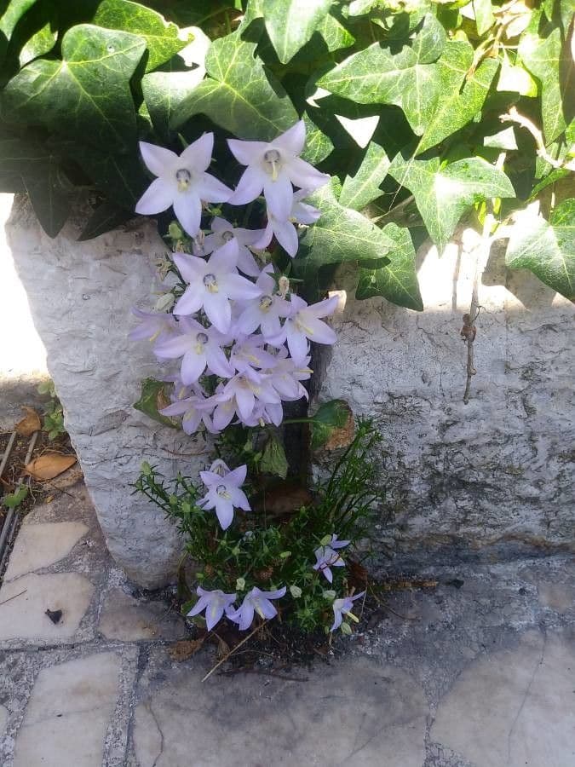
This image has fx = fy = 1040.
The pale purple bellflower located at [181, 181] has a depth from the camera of 74 cm.
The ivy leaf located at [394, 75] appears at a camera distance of 78 cm.
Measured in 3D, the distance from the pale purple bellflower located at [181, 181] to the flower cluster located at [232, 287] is 8 cm.
